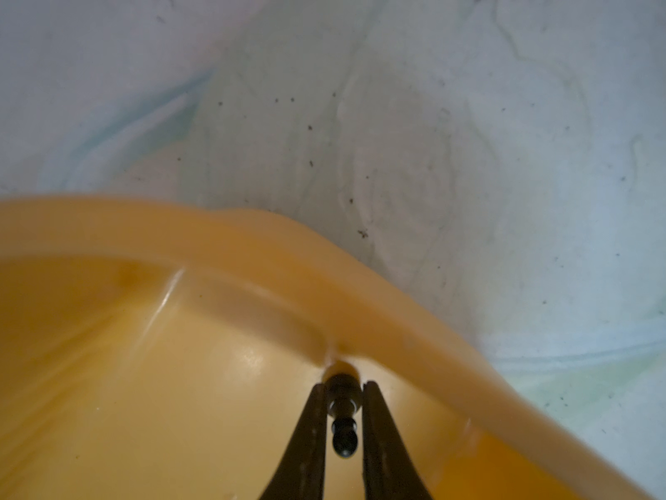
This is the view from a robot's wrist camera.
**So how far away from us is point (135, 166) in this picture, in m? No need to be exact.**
0.09

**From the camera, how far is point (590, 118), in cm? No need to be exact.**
9

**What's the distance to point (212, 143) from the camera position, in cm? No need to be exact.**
9

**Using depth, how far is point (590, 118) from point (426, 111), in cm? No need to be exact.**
5

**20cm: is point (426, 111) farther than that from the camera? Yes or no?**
no

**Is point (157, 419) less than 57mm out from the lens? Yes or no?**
no

